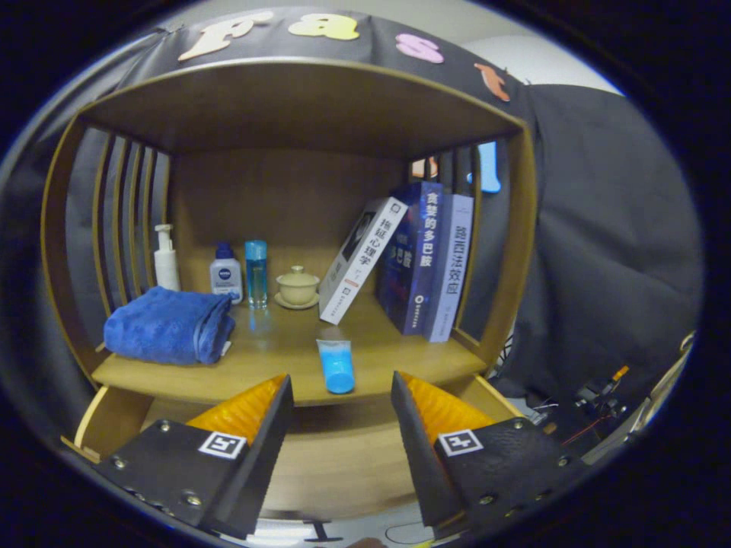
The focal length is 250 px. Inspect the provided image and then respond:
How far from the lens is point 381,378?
26.5 centimetres

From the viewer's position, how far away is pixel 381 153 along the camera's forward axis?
46.5 cm

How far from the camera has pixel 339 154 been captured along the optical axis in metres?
0.477

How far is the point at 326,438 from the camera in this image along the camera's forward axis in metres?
0.252

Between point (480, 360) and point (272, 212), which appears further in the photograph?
point (272, 212)

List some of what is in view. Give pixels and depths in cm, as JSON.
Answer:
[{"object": "tube", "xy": [336, 365], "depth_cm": 24.1}, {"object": "white pump bottle", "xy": [164, 258], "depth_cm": 34.2}, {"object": "open wooden drawer", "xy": [339, 464], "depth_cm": 20.8}, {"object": "folded blue towel", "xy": [168, 326], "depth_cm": 22.0}, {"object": "lidded cup", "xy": [298, 288], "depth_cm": 43.1}, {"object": "countertop", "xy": [277, 350], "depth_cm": 30.4}]

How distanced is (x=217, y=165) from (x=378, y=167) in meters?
0.350

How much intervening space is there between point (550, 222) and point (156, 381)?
1215 mm

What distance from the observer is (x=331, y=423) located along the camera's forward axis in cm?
28.0

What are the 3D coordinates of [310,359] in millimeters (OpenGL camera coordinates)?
(-68, -124, -292)

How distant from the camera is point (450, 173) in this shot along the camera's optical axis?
0.388 metres

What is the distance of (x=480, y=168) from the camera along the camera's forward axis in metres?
0.323

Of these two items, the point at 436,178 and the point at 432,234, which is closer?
the point at 432,234

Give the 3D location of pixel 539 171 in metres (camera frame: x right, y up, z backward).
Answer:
(0.718, 0.482, -0.743)

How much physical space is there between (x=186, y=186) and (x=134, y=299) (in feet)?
0.946

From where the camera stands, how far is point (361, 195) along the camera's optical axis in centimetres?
52.3

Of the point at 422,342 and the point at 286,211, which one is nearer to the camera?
the point at 422,342

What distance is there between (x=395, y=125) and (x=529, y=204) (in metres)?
0.224
